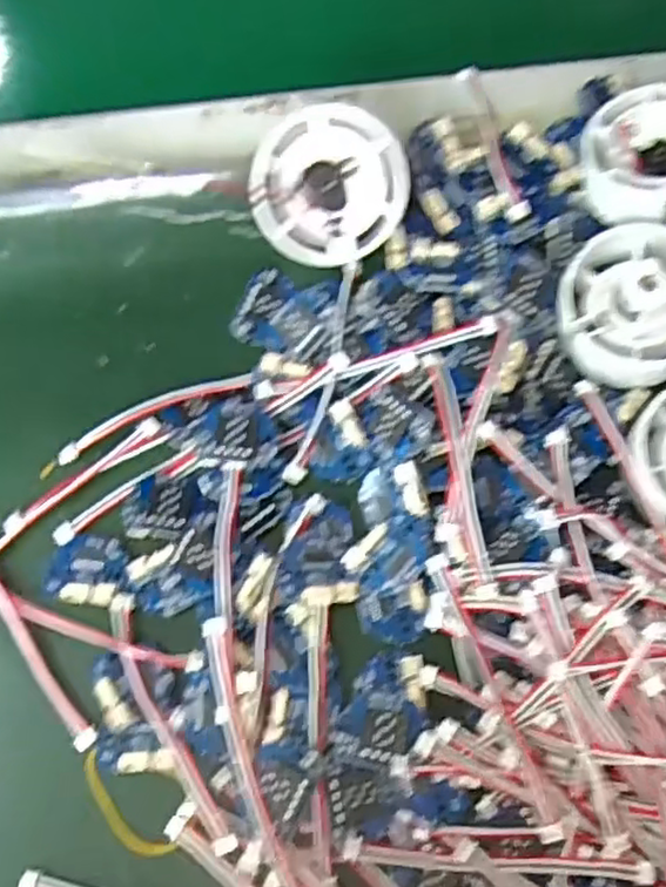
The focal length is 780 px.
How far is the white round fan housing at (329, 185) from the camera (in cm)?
29.0
